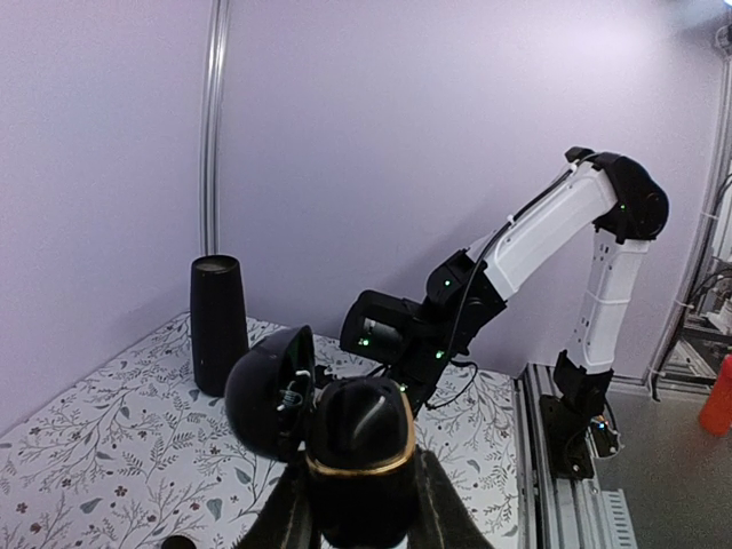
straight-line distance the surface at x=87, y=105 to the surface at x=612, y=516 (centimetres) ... 96
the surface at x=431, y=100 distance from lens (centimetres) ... 64
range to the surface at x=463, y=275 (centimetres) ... 40
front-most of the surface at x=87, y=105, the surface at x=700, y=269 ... surface at x=87, y=105
